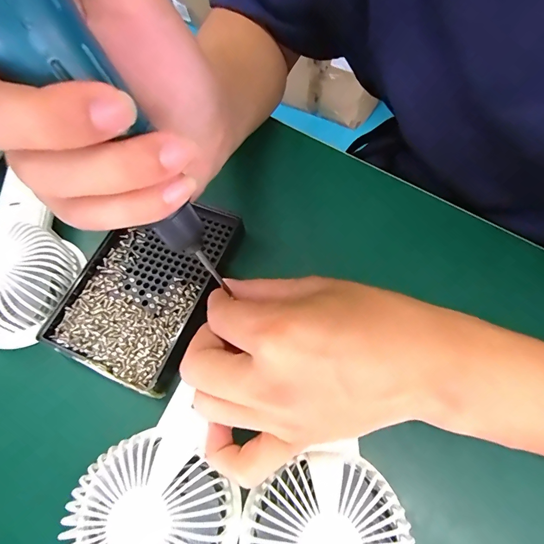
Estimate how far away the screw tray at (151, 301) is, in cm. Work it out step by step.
Endpoints: (198, 205), (108, 378)
True size ~ 14.3 cm
Apparent size = sqrt((198 - 108)**2 + (378 - 205)**2) = 195 px
Focal length ~ 350 px
Distance from the camera = focal length * true size / apparent size = 350 * 14.3 / 195 = 25.7 cm
